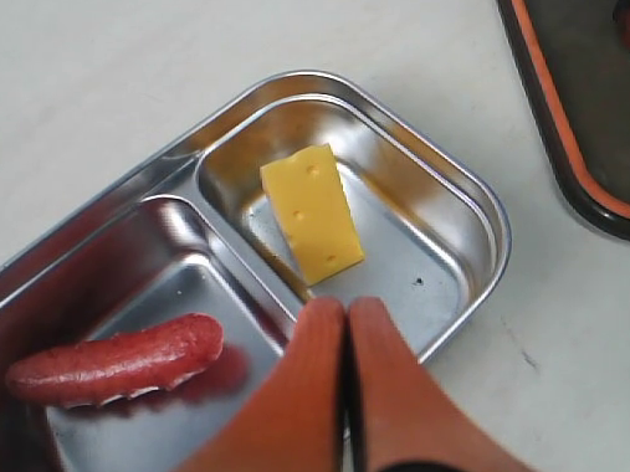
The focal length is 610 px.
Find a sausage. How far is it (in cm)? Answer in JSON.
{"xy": [126, 365], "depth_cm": 27.0}
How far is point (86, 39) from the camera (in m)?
0.456
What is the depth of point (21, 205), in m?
0.376
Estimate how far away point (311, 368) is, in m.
0.089
